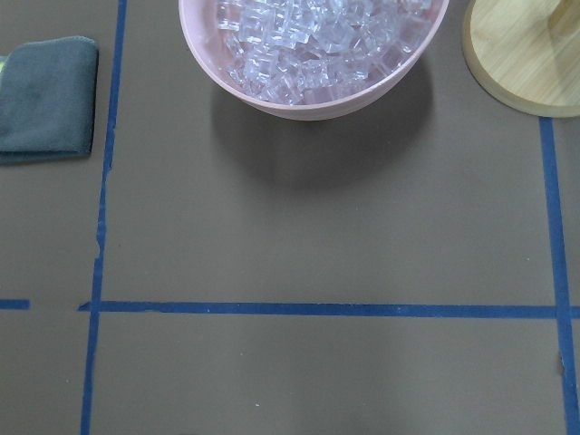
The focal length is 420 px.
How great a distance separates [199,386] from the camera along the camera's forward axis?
1.192 ft

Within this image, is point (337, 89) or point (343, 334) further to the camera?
point (343, 334)

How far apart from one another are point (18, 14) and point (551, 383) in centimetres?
63.2

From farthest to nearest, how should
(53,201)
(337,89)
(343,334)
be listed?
(53,201) > (343,334) > (337,89)

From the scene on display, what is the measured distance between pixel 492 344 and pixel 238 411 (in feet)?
0.699

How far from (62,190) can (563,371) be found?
18.46 inches

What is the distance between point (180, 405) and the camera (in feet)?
1.193

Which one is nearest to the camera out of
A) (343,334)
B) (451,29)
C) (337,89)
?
(337,89)

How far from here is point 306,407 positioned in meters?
0.344

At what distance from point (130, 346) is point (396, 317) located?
9.38 inches

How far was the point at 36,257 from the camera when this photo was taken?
0.413 meters

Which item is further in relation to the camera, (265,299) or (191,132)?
(191,132)

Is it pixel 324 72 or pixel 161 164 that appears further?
pixel 161 164

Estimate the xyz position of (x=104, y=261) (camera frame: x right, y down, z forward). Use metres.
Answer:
(-0.177, 0.043, 0.398)

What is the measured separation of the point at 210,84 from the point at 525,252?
0.316m

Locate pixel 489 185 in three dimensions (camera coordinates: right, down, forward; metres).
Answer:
(0.163, -0.025, 0.344)

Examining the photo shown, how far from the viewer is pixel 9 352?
403 mm

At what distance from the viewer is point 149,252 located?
0.391 m

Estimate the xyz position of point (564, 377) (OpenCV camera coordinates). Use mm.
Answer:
(205, 121, 313)

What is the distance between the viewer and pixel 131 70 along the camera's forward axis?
42.7cm

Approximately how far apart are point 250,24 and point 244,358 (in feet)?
0.918

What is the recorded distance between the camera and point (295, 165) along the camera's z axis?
378 millimetres

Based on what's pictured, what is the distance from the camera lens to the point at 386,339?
34.1 cm
